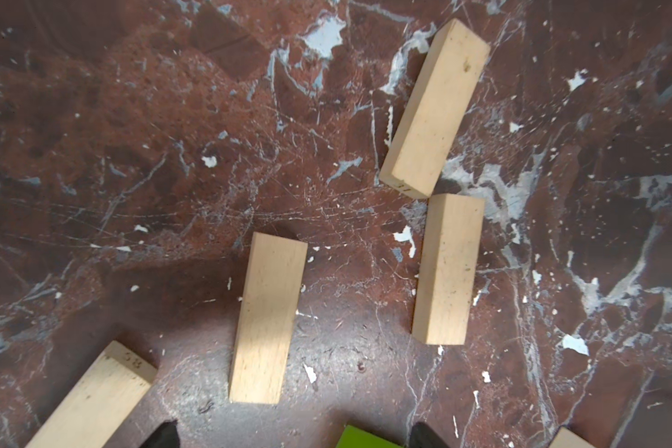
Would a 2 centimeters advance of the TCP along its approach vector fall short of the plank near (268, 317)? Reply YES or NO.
YES

